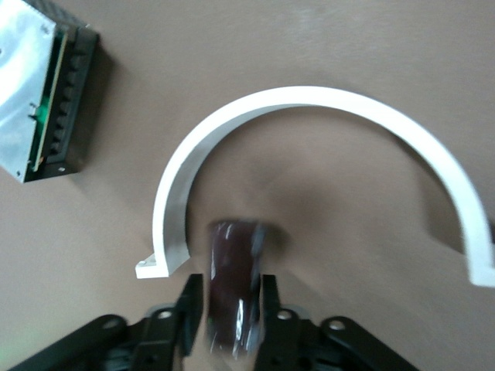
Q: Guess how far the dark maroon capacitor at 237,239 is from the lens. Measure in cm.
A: Around 14.3 centimeters.
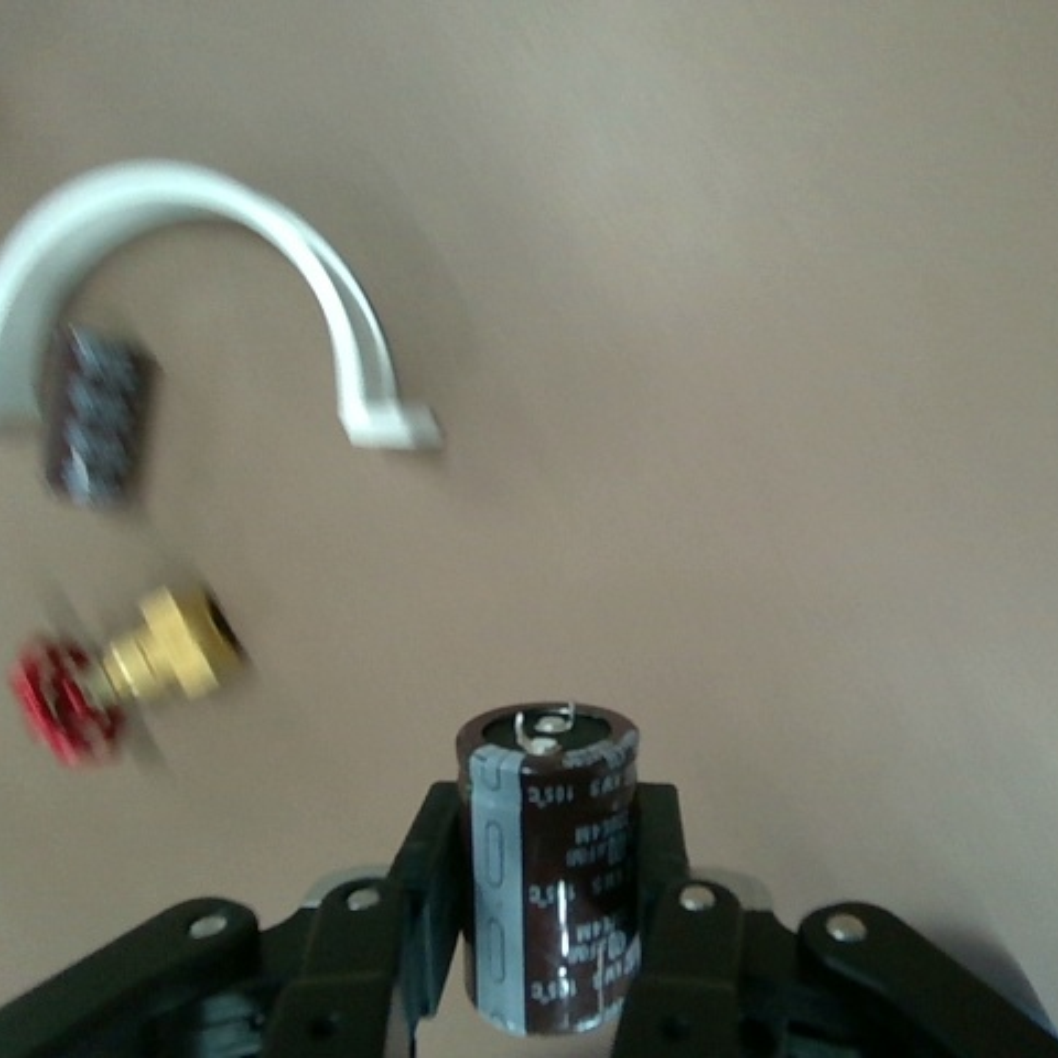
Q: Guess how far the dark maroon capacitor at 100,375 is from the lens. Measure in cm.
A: Around 31.8 centimeters.
